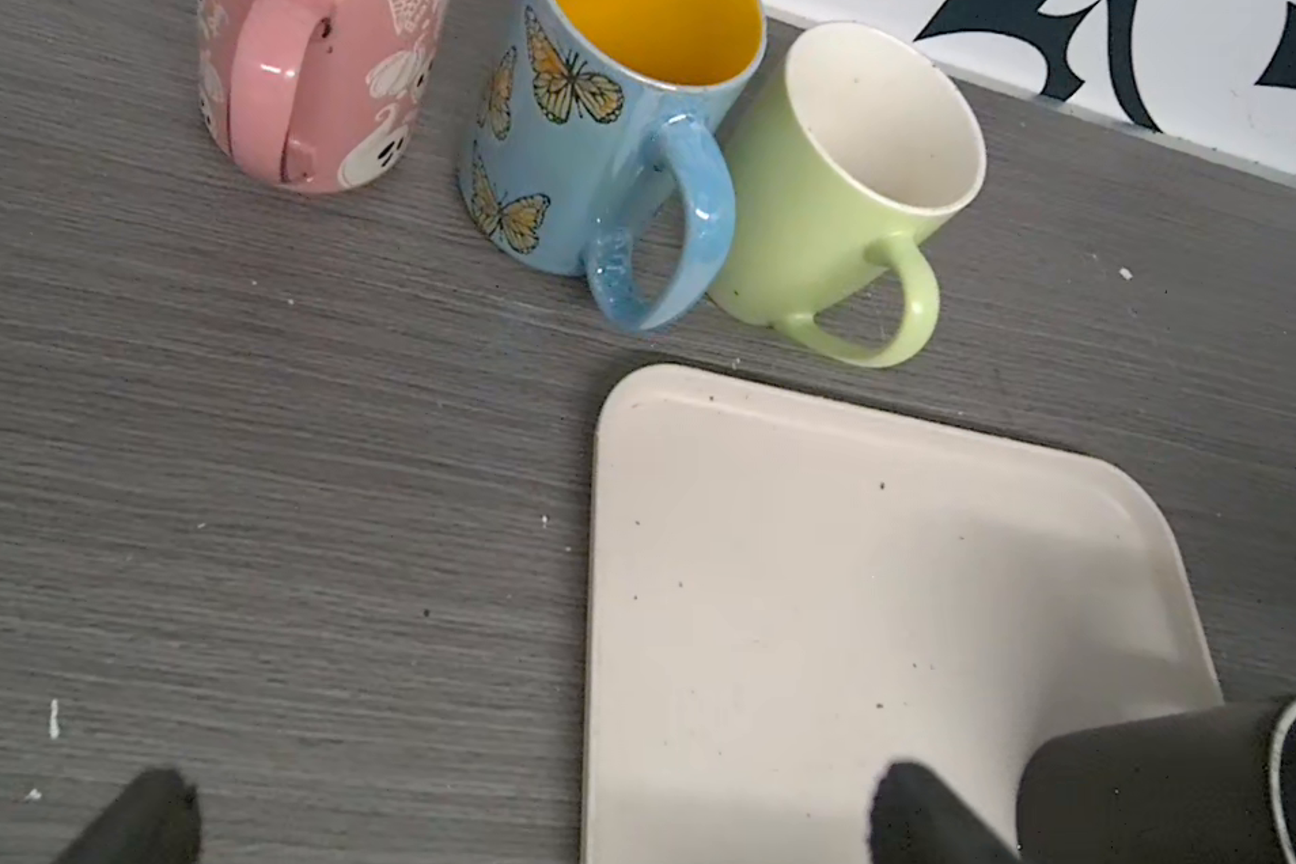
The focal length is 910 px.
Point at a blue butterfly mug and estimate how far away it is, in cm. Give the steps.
Location: (576, 109)
Endpoints: (495, 66), (716, 141)
Span in pixels = √((716 - 495)² + (141 - 66)²) = 233 px
Physical span ≈ 8.1 cm
Depth = focal length × physical span / span in pixels = 910 × 8.1 / 233 = 31.6 cm
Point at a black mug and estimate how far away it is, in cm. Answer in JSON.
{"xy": [1265, 844], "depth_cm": 24.7}
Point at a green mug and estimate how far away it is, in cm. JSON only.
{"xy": [857, 109], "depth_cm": 37.2}
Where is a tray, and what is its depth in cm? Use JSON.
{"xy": [866, 584], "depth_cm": 35.6}
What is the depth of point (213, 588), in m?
0.288
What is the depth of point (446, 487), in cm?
32.6
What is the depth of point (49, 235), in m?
0.326
